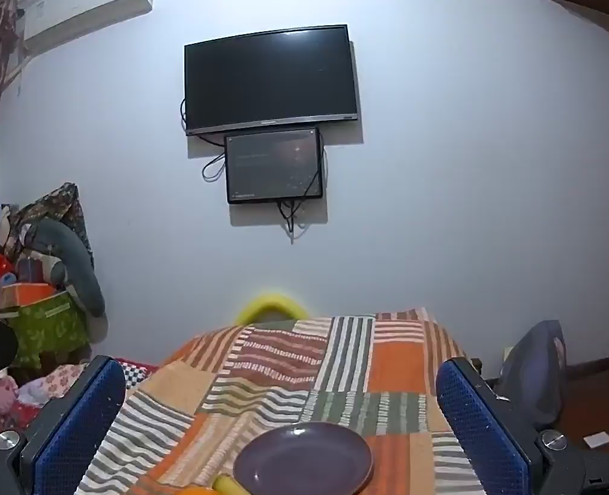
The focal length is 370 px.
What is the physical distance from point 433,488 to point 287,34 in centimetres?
161.1

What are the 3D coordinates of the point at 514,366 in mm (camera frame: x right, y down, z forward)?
(922, 504, 1370)

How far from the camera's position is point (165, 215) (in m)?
1.613

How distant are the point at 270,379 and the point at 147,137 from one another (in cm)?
135.1

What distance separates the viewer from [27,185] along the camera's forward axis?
166.1cm

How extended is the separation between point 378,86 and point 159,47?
1058mm

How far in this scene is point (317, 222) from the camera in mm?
1563

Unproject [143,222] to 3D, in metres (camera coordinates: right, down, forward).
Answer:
(-0.754, -0.122, 1.625)

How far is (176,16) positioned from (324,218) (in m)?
1.246

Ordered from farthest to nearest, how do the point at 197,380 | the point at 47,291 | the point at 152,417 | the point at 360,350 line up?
the point at 47,291, the point at 360,350, the point at 197,380, the point at 152,417

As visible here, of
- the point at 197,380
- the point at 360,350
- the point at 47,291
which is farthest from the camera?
the point at 47,291

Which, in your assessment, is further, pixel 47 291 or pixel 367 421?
pixel 47 291

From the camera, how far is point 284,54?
1.419m

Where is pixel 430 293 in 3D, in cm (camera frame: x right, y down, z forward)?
(55.4, 19.6, 155.6)

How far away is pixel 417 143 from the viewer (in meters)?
1.494

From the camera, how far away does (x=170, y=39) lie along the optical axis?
1.522m

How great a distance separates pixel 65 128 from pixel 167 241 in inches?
35.01

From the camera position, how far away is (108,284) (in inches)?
65.89

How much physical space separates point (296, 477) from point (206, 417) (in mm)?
234

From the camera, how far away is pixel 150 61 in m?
1.542

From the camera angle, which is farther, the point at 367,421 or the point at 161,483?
the point at 367,421

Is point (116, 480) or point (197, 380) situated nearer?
point (116, 480)

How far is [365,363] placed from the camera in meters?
0.753
